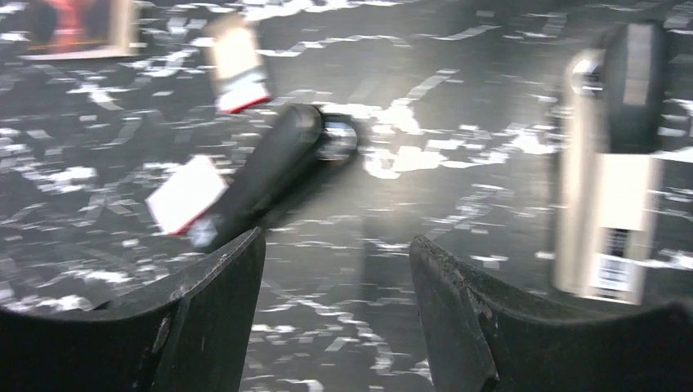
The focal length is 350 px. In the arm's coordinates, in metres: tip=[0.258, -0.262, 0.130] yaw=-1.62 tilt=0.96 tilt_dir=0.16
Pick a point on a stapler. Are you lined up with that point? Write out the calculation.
Stapler: pixel (610, 171)
Going straight down, the gripper lands at: (381, 231)
Offset right in the picture ≈ 0.126 m
Offset up in the picture ≈ 0.034 m
Picture right, in the arm's axes = (cos(yaw), sin(yaw)) = (cos(-1.62), sin(-1.62)) = (-0.049, -0.999)
Picture up, in the arm's axes = (-sin(yaw), cos(yaw)) = (0.999, -0.049)
Move = offset right × picture right + offset up × picture up = 0.126 × (-0.049, -0.999) + 0.034 × (0.999, -0.049) = (0.028, -0.128) m
Goal = tip + move = (0.258, -0.262) + (0.028, -0.128) = (0.286, -0.390) m
Distance to move = √(0.028² + (-0.128)²) = 0.131 m
Lined up (within 0.02 m)? 0.131 ≥ 0.02, so no
